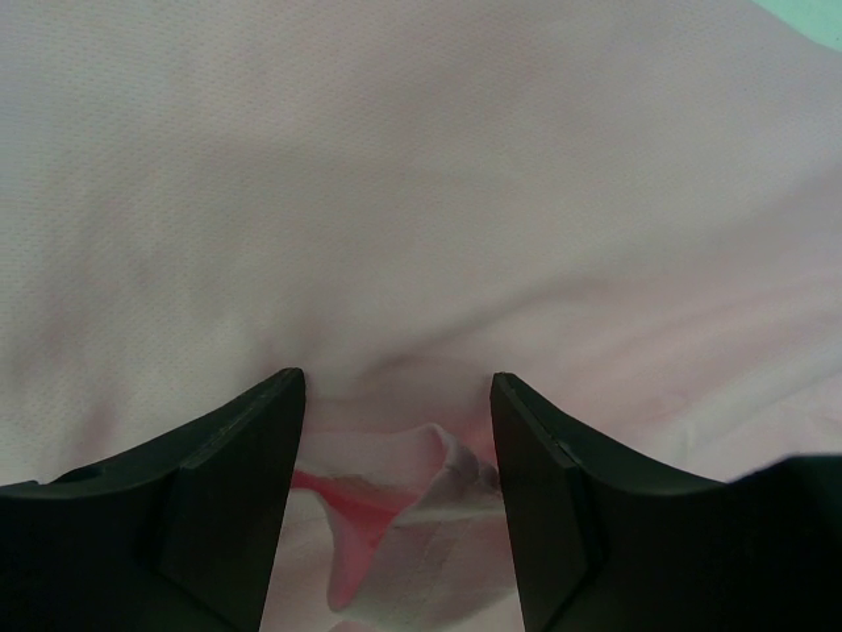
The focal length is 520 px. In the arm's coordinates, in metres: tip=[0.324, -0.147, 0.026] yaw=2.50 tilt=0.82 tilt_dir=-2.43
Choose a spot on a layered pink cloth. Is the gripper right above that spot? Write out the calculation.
Layered pink cloth: at (404, 200)
Going straight down, the gripper lands at: (395, 382)
Offset right in the picture ≈ 0.003 m
Offset up in the picture ≈ 0.053 m
Picture right, in the arm's axes = (cos(yaw), sin(yaw)) = (cos(2.50), sin(2.50)) = (-0.801, 0.598)
Picture up, in the arm's axes = (-sin(yaw), cos(yaw)) = (-0.598, -0.801)
Move = offset right * picture right + offset up * picture up = 0.003 * (-0.801, 0.598) + 0.053 * (-0.598, -0.801) = (-0.034, -0.041) m
New position = tip + move = (0.324, -0.147) + (-0.034, -0.041) = (0.290, -0.188) m
Length of the move = sqrt((-0.034)^2 + (-0.041)^2) = 0.053 m
Lined up (within 0.02 m)? 0.053 >= 0.02, so no
